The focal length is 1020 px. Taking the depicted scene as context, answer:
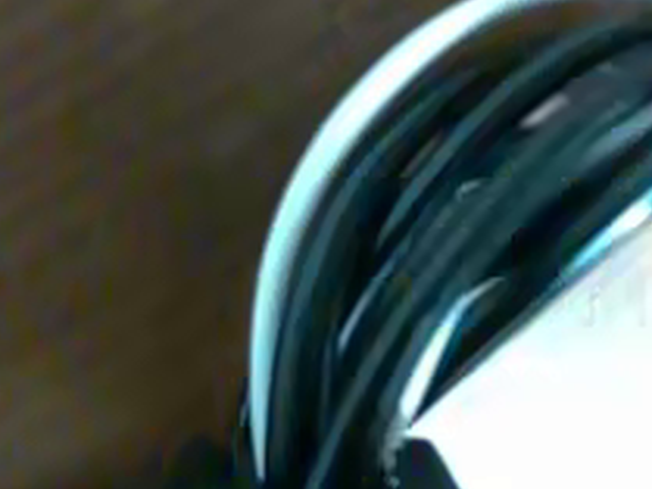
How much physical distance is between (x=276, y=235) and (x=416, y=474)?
0.027 meters

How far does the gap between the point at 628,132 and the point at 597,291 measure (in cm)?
2.8

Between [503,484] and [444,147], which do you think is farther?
[503,484]

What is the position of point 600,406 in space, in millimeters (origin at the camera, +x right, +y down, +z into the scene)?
(32, 19, 122)

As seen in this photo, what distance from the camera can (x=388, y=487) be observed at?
8.4 cm

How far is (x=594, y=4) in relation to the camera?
10.9cm

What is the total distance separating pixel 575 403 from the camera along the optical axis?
12.1 cm

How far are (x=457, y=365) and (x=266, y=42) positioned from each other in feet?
0.126

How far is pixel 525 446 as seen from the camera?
0.121m

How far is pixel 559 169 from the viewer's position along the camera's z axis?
9.6cm

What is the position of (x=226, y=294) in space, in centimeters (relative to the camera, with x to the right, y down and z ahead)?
(-1.1, 0.5, 11.0)

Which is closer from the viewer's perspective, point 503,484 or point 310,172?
point 310,172

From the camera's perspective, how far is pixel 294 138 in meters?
0.108

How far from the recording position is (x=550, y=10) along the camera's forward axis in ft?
0.354

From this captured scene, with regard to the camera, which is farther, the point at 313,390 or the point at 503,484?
the point at 503,484

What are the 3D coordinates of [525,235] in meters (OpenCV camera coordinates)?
(0.019, -0.001, 0.097)

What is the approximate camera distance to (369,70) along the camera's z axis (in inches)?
4.24

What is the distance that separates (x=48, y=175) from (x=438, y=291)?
0.041 meters

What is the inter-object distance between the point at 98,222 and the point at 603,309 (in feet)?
0.192

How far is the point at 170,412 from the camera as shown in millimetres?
111
